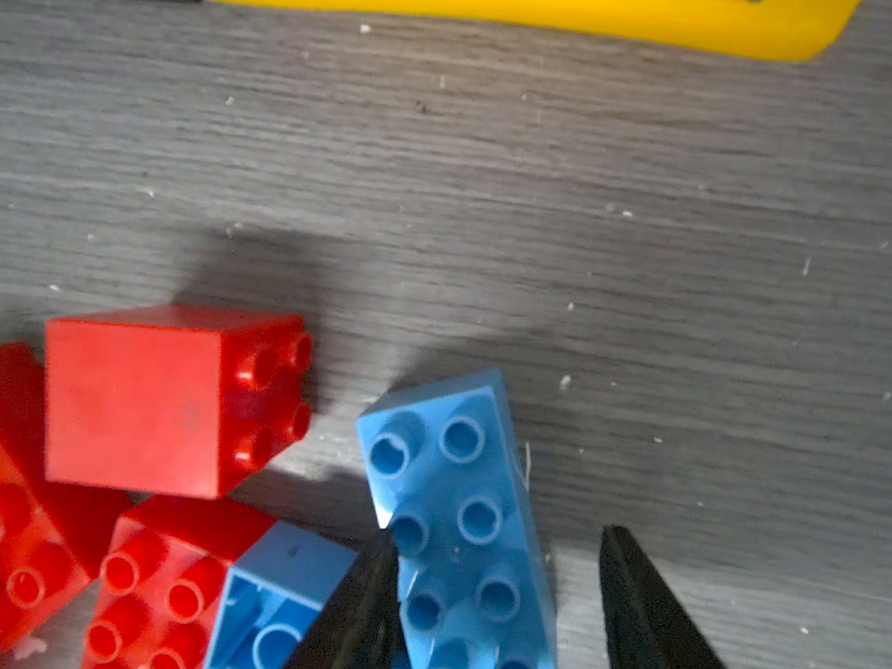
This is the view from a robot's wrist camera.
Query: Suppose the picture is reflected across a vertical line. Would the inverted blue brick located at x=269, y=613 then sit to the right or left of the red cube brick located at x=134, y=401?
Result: left
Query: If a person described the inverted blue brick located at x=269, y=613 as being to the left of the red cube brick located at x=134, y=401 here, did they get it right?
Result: no
